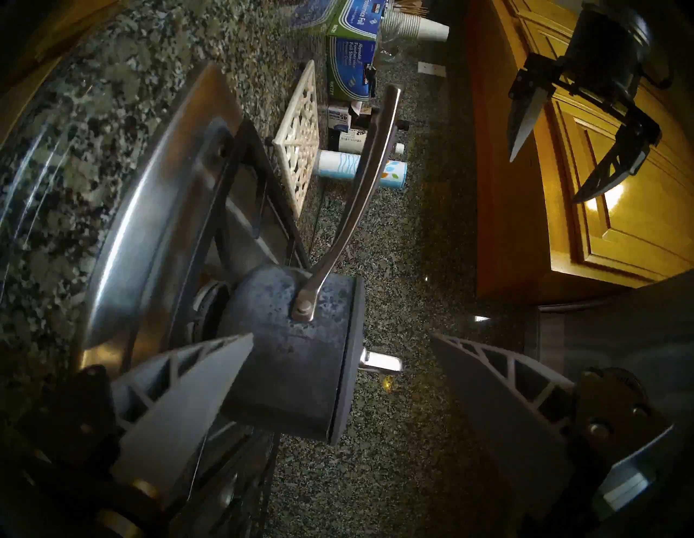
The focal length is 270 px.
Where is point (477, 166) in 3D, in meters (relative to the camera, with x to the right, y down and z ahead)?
(0.426, -0.316, 0.791)

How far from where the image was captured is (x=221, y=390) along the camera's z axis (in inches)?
3.62

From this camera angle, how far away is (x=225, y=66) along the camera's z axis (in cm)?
18.1

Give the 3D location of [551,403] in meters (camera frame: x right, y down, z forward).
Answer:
(0.057, 0.037, 0.061)

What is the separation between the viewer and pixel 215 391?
0.289 ft

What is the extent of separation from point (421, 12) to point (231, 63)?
1.210 meters

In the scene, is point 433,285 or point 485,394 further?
point 433,285

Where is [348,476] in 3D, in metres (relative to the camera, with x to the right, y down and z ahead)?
(0.013, 0.487, 0.558)

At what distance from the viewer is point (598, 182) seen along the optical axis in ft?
0.586

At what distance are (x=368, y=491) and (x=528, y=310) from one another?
0.599 metres

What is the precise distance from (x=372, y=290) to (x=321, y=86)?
47.4cm

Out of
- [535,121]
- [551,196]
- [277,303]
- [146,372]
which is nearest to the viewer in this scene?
[146,372]

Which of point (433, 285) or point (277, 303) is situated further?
point (433, 285)

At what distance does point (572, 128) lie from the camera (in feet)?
1.562

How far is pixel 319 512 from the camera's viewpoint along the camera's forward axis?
531 mm

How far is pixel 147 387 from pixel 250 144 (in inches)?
6.89

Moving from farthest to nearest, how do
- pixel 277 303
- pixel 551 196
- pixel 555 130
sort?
1. pixel 555 130
2. pixel 551 196
3. pixel 277 303

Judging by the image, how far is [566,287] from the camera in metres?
0.469

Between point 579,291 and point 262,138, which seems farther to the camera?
point 579,291

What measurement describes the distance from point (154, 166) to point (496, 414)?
18.9cm

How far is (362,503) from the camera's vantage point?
538 millimetres

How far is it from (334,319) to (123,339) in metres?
0.127

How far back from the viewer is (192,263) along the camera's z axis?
5.62 inches
